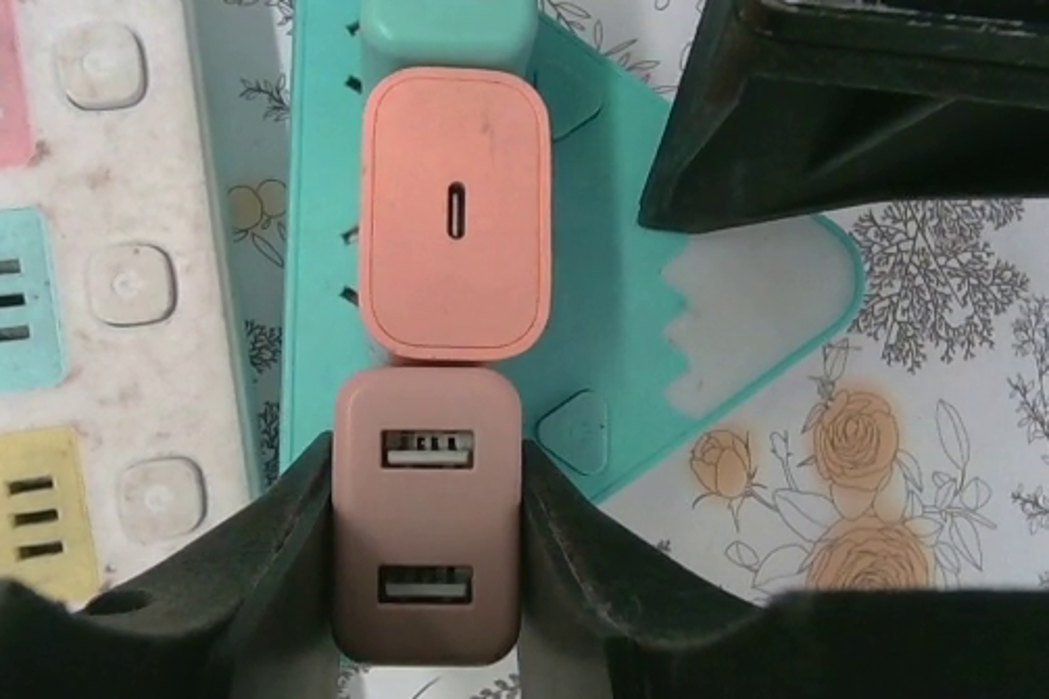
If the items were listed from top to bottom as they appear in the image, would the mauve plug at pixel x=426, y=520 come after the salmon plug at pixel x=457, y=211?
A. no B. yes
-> B.
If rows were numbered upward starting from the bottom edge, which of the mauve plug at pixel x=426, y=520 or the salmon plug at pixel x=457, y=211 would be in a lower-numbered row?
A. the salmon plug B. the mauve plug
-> B.
